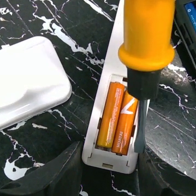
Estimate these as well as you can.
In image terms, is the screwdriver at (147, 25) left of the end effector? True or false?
False
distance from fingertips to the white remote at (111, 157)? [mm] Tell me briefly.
The gap between the jaw tips and the white remote at (111, 157) is about 11 mm.
